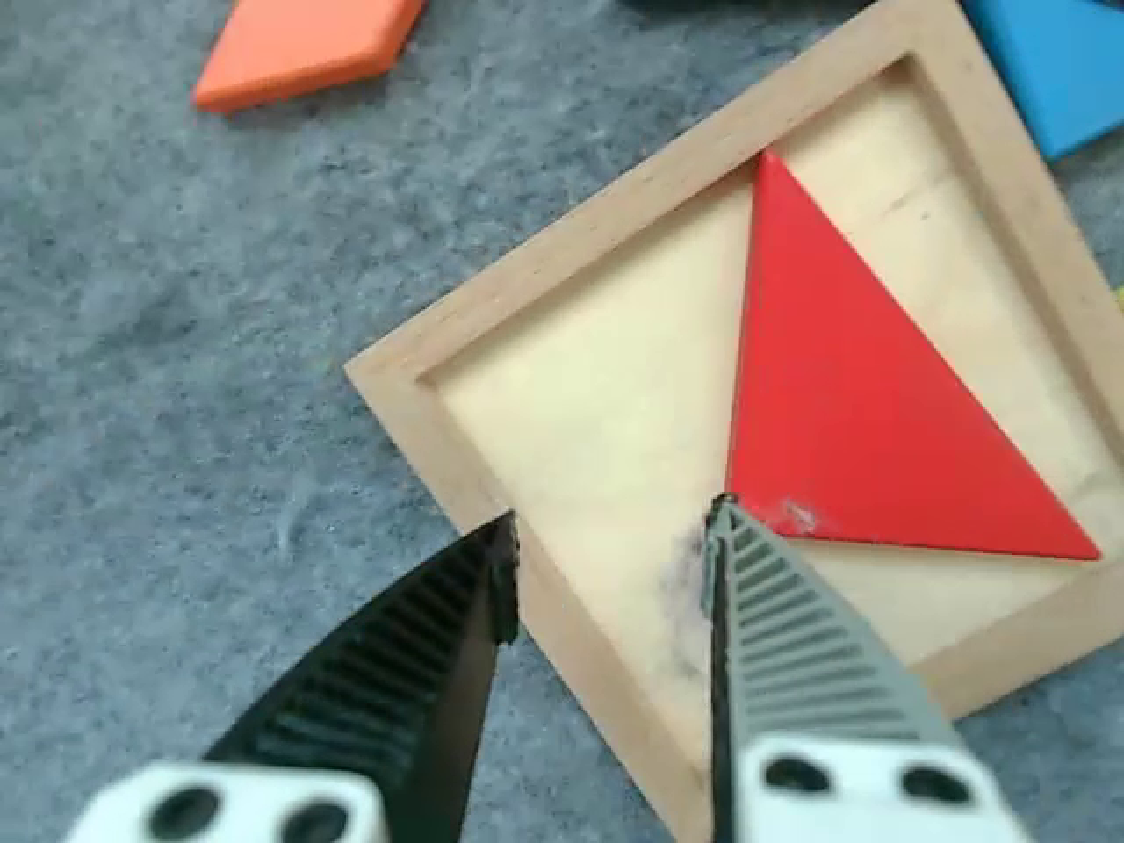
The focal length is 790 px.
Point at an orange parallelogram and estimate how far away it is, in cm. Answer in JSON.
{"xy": [308, 43], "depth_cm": 13.3}
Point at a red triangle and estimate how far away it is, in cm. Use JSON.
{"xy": [861, 424], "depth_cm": 14.2}
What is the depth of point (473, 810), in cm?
17.3
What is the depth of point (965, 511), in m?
0.143
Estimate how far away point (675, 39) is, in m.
0.138
